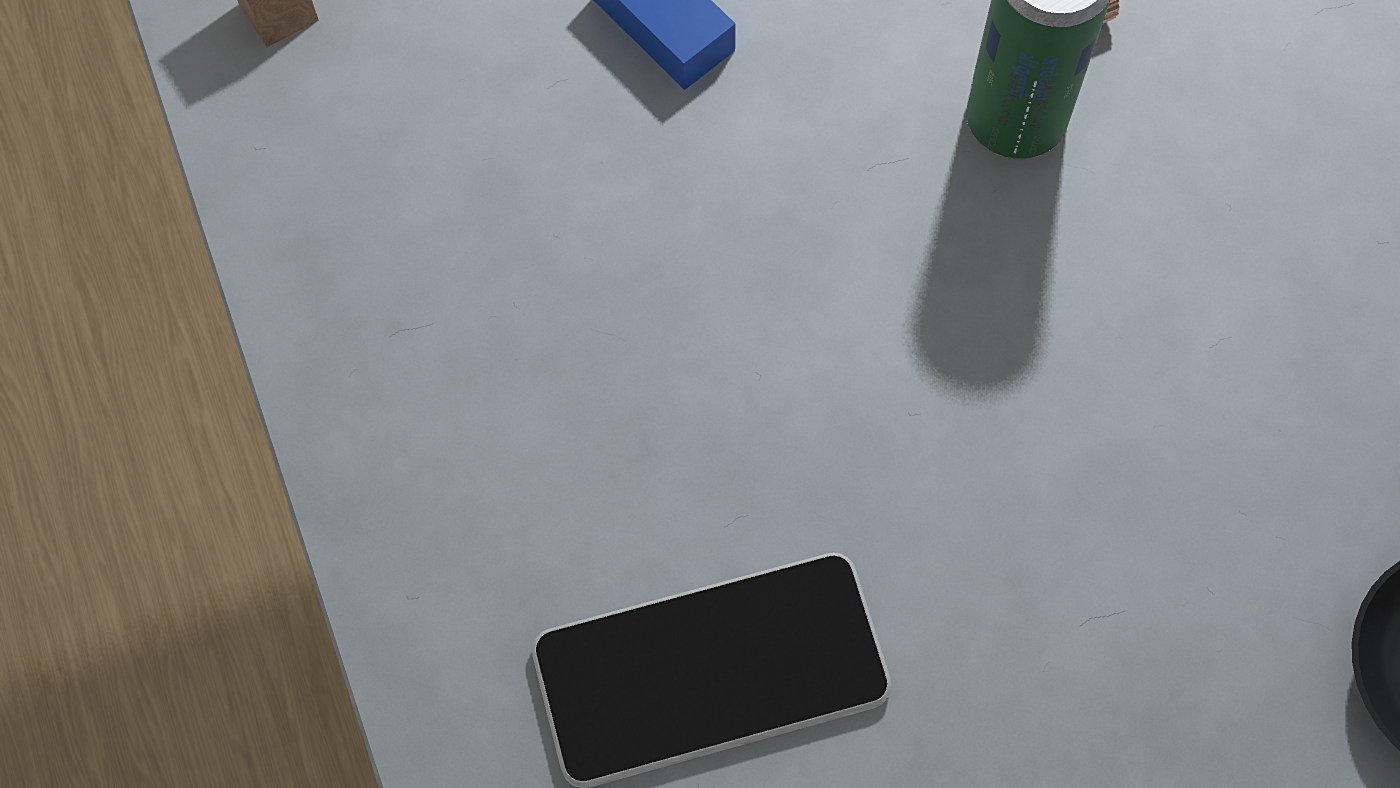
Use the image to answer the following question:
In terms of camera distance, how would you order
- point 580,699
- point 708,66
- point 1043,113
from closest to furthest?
point 580,699 → point 1043,113 → point 708,66

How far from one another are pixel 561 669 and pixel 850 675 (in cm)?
13.3

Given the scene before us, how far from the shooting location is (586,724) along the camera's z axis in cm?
88.9

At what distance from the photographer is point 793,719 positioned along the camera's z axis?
88.9 cm

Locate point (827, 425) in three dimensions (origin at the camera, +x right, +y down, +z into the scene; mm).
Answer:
(62, 15, 950)

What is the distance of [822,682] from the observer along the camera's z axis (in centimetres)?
89.5

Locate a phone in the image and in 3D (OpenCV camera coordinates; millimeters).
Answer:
(709,669), at (4, 127, 898)

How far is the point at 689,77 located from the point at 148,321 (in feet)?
3.138

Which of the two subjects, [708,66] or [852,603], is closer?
[852,603]

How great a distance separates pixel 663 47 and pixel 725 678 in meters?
0.328

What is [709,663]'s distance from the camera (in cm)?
89.9

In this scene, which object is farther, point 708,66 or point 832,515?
point 708,66

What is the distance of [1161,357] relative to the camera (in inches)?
37.87

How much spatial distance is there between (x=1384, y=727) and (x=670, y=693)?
320 millimetres

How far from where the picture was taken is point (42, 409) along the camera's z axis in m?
1.785

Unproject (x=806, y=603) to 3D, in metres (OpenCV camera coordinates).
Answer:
(0.050, 0.098, 0.909)

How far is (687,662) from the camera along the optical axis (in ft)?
2.949

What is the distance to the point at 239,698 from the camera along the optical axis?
168.5 centimetres
